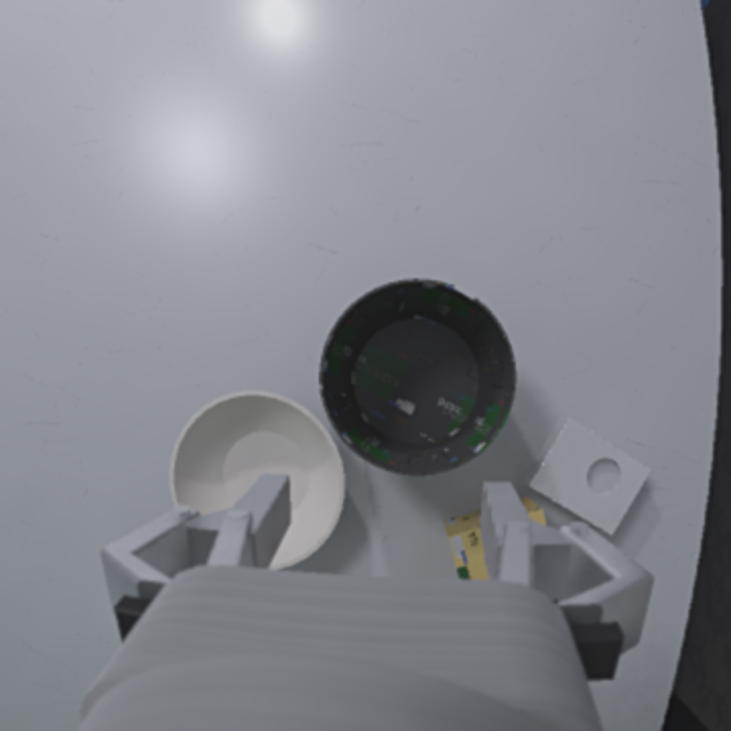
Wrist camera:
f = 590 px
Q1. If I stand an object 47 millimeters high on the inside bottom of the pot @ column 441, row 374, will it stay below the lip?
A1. yes

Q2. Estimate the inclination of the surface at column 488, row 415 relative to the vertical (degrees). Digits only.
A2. 8

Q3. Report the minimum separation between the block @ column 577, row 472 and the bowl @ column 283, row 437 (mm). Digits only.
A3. 121

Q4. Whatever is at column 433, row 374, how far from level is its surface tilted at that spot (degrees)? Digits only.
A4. 0

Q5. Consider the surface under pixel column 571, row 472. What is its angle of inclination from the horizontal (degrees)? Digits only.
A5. 0

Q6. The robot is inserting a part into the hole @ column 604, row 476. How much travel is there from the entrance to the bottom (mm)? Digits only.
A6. 7

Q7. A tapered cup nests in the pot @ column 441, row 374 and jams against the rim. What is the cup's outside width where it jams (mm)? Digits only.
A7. 107

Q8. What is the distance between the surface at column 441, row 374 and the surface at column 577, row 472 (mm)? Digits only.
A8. 114

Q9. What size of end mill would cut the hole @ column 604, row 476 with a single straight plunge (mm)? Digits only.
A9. 25

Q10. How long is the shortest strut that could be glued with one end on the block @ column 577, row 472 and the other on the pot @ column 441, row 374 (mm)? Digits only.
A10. 49

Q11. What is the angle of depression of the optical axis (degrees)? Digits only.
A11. 85

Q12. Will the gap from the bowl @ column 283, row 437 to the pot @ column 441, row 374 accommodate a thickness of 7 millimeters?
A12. yes

